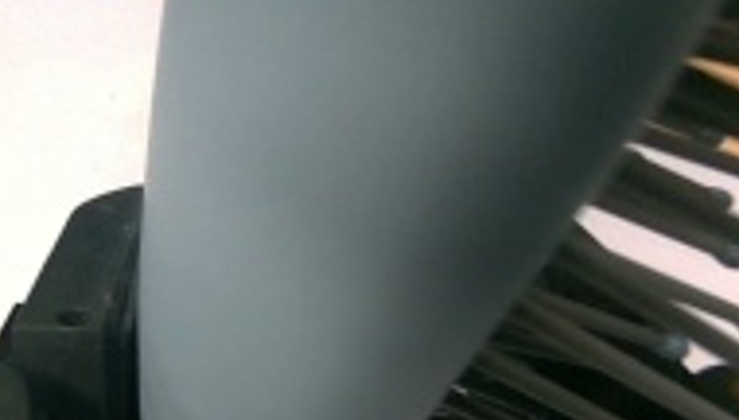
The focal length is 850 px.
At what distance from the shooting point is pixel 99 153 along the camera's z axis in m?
0.429

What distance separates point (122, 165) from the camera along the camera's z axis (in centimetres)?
42.2

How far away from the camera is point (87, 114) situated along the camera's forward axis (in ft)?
1.477

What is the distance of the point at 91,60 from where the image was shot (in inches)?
18.99

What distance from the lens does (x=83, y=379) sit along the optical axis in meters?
0.074

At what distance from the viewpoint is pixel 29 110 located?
461 mm
